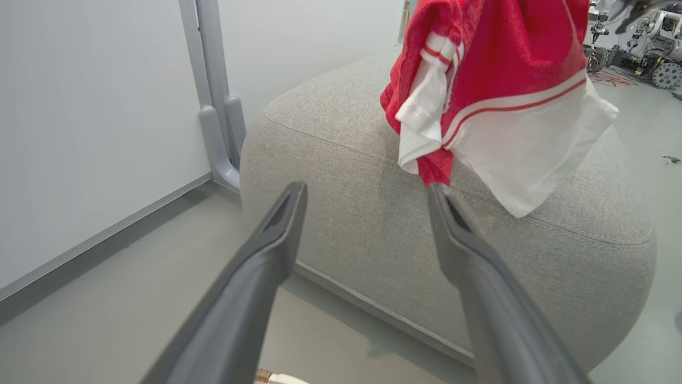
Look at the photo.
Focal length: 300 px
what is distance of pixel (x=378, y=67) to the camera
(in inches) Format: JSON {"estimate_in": 22.6}
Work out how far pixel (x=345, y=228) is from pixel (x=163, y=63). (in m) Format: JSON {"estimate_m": 0.477}
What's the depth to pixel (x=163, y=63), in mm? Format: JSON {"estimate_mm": 575}
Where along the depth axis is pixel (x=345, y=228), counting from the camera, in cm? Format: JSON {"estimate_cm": 40.5}
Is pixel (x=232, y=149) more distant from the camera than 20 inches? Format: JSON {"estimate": true}
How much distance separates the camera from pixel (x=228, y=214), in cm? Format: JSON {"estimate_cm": 75.5}
